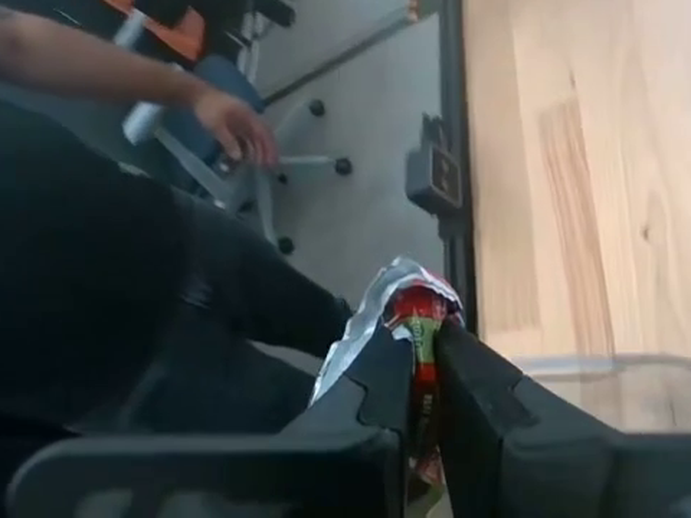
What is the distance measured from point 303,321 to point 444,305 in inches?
27.65

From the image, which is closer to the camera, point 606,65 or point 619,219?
point 619,219

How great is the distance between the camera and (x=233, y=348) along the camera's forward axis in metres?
0.605

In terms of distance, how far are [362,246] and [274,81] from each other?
1.086 m

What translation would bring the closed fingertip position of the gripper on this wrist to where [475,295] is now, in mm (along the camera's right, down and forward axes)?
(86, 12, 261)

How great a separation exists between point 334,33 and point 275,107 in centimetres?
38.5

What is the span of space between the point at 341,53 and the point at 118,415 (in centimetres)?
160.9

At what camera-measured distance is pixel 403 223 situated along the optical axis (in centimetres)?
128.7

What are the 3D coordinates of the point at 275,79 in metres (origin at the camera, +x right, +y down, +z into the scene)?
(-0.301, -0.785, 2.070)

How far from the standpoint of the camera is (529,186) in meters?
0.365

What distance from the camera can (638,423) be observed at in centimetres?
26.4

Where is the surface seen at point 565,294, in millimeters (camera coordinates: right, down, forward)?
(156, 25, 319)

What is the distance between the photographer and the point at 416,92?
141.8 centimetres

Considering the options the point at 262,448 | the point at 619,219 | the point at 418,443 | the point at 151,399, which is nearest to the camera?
the point at 262,448

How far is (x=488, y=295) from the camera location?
36.1 centimetres

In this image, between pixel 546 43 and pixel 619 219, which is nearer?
pixel 619 219

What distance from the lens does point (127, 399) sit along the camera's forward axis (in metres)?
0.484

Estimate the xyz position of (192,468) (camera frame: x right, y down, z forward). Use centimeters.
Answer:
(-1.1, 1.5, 3.5)

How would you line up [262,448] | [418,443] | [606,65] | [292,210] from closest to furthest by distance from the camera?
[262,448], [418,443], [606,65], [292,210]

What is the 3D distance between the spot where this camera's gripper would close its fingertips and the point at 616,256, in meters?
0.255

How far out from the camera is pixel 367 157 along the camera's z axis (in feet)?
4.852

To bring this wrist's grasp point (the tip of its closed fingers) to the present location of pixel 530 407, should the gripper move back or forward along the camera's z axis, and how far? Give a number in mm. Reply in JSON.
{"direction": "back", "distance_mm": 46}

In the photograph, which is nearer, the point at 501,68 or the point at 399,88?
the point at 501,68

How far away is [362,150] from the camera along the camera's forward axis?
151.2 cm

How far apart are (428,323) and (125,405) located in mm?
469

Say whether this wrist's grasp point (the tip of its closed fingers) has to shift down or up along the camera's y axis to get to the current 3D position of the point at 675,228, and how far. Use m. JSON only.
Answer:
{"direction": "up", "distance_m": 0.038}

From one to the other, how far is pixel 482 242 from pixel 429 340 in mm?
303
